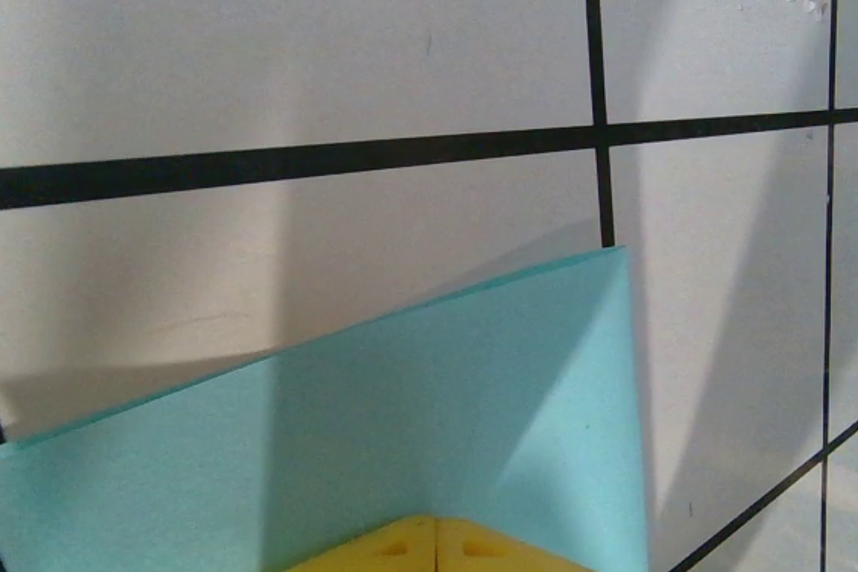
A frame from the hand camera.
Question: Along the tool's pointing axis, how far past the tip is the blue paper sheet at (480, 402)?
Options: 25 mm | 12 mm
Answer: 12 mm

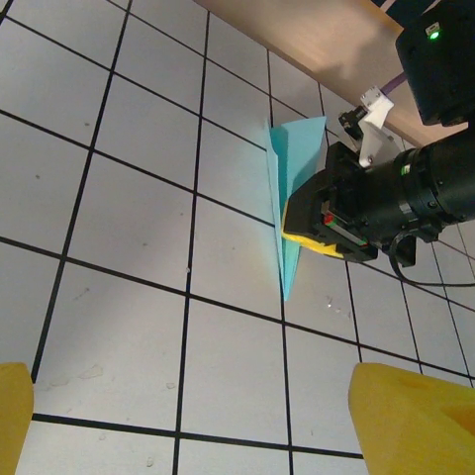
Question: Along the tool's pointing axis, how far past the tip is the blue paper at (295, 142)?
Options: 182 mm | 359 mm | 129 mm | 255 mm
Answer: 359 mm

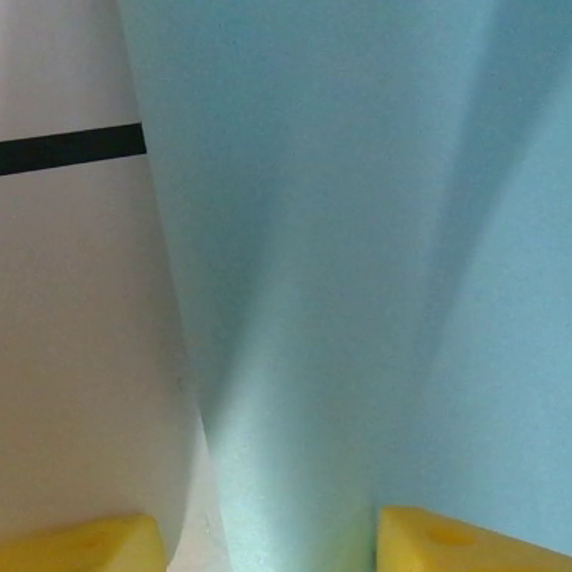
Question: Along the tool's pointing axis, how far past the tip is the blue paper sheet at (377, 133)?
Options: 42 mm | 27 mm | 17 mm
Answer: 27 mm

